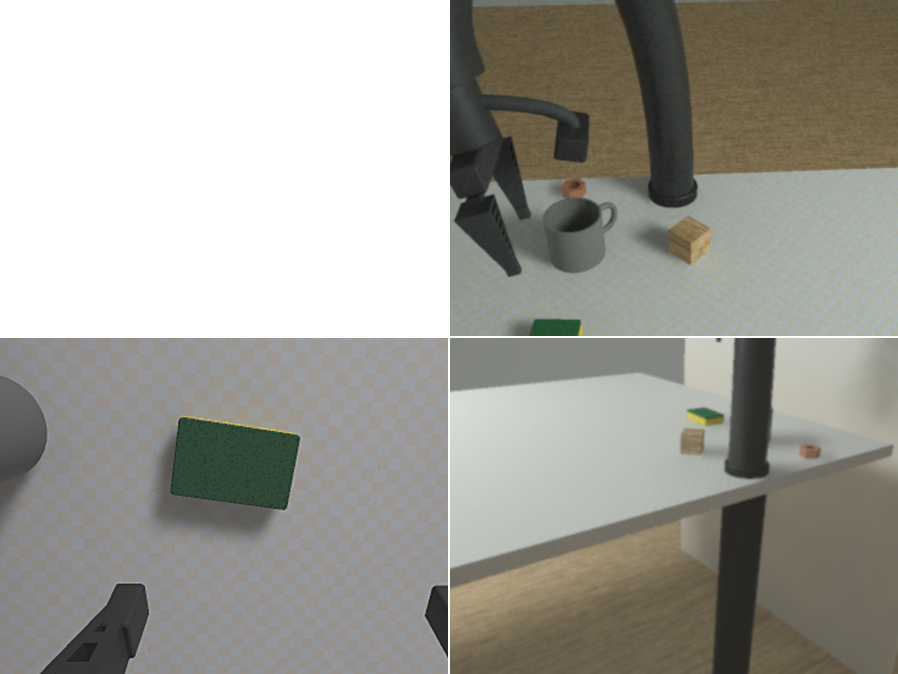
Which way to the sponge located at (233, 463) from the tool tip, left or right?
A) right
B) left
-> B) left
how much further does the gripper need to advance to be level with the sponge located at (233, 463)
A) 10 inches
B) 7 inches
-> B) 7 inches
